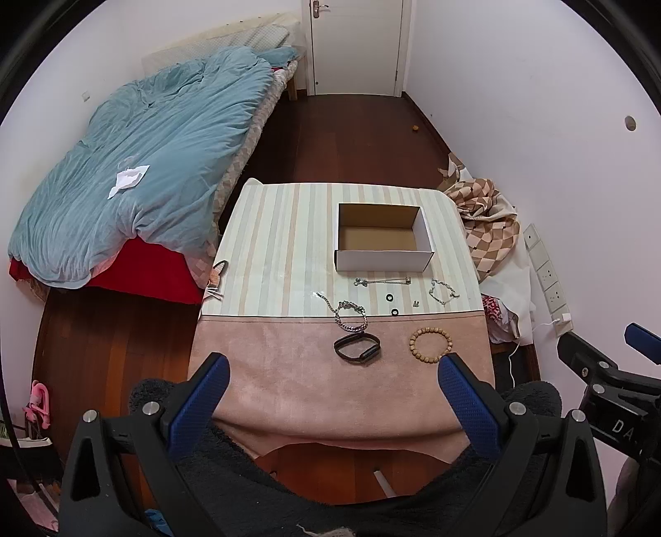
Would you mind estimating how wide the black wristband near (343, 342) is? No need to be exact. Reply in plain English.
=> Something like 7 cm.
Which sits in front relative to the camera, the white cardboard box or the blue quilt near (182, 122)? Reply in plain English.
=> The white cardboard box is closer.
